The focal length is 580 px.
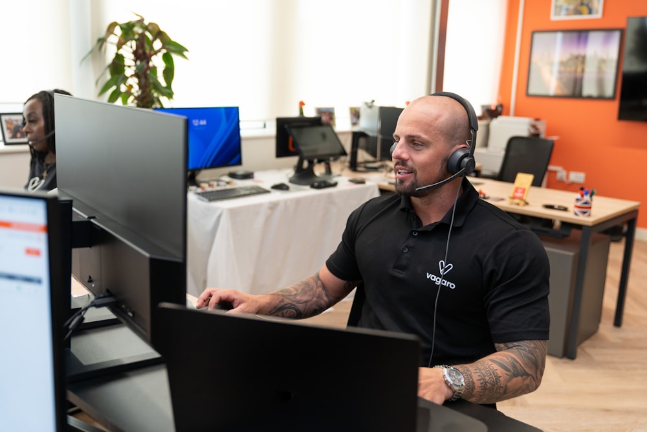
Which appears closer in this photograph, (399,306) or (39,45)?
(399,306)

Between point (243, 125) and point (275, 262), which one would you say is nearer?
point (275, 262)

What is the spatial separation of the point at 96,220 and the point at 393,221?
793mm

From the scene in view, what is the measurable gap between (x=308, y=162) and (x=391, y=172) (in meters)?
0.83

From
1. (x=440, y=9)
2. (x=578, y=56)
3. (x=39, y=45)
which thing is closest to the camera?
(x=39, y=45)

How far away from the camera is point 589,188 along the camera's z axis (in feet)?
19.1

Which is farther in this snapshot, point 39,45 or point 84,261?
point 39,45

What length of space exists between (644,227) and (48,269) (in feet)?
19.2

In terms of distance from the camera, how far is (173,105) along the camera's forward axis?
402 cm

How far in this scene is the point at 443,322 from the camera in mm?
1455

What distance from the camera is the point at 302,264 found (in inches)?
145

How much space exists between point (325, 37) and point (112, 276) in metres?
4.09

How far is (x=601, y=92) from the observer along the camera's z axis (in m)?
5.62

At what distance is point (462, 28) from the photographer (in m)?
6.00

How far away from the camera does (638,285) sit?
4309 millimetres

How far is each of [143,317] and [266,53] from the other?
3.76 m

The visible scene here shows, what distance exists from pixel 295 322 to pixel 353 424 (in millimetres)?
152

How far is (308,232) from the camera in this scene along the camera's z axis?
143 inches

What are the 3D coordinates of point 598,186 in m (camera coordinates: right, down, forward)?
(2.70, -0.29, 5.75)

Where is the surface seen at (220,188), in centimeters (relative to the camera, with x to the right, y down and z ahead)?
(-62, -17, 353)

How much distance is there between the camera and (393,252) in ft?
5.06

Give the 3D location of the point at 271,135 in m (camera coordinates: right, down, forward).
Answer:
(-0.38, -0.59, 4.27)

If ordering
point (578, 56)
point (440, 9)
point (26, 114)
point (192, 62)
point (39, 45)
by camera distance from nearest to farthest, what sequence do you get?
point (26, 114) → point (39, 45) → point (192, 62) → point (440, 9) → point (578, 56)
